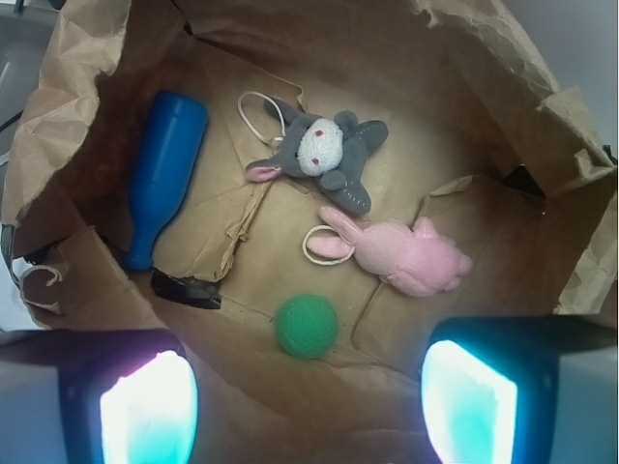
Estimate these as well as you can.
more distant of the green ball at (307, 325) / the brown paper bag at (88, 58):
green ball
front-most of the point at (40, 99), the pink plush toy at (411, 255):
point at (40, 99)
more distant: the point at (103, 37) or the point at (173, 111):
point at (173, 111)
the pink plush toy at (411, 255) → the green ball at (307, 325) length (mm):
76
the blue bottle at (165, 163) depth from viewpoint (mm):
195
